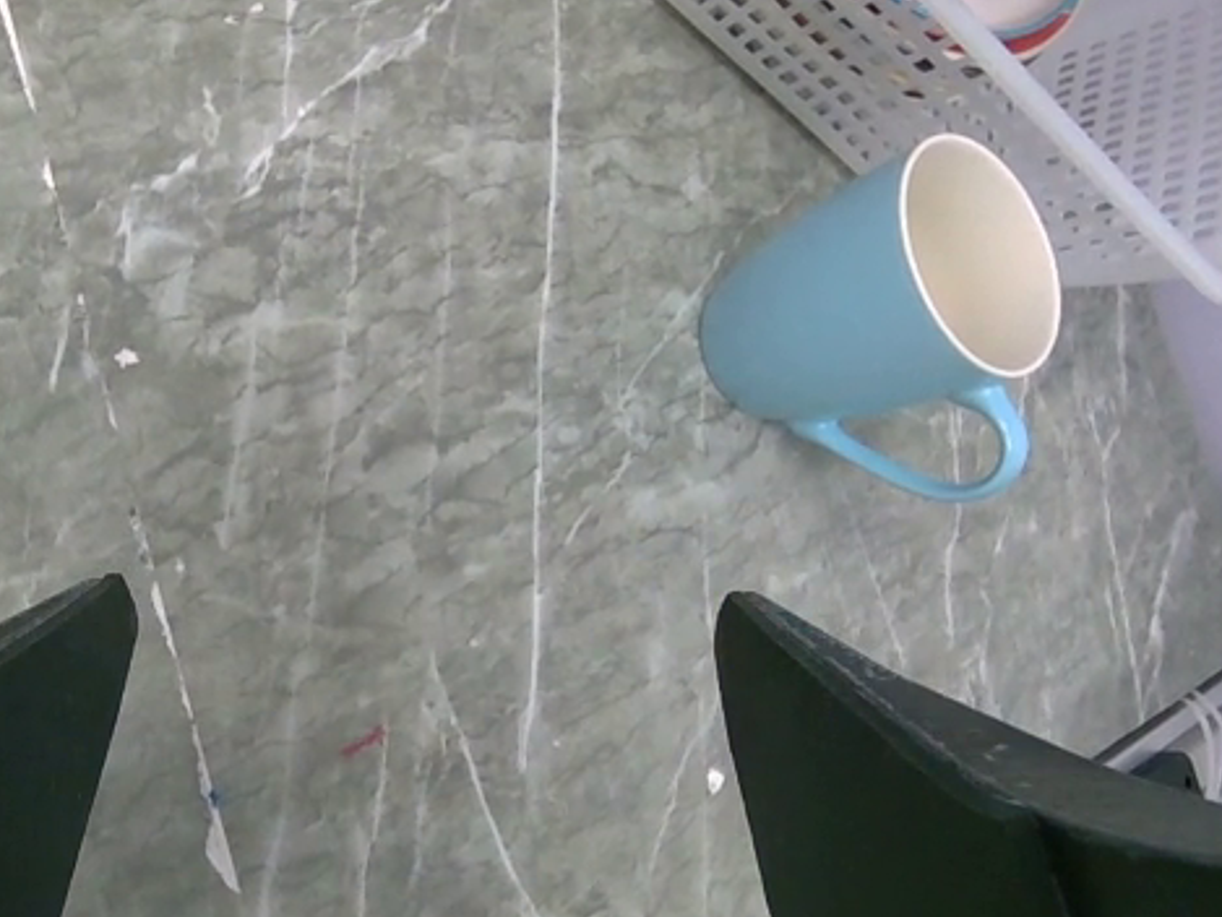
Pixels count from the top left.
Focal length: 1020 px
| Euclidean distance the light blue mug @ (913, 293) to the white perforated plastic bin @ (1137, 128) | 0.297 m. |
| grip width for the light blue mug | 0.094 m. |
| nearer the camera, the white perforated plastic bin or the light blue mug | The light blue mug. |
